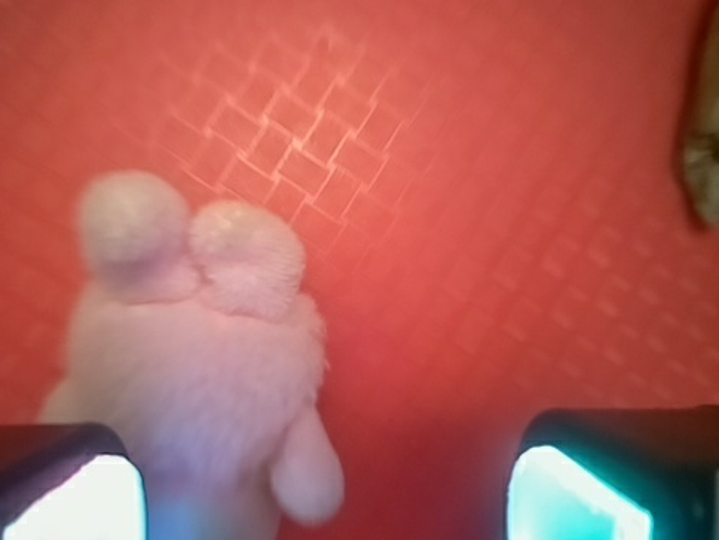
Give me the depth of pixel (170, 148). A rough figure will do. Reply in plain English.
Approximately 4 in.
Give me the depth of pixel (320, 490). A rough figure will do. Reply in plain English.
Approximately 3 in.
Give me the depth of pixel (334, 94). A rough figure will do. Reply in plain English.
Approximately 4 in.
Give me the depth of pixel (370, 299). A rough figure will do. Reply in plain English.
Approximately 4 in.
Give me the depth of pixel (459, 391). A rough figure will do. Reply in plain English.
Approximately 4 in.
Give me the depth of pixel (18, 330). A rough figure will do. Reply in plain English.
Approximately 4 in.
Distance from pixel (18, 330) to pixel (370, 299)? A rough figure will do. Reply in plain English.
It's about 3 in.
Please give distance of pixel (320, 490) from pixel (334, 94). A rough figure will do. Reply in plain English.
Roughly 3 in.
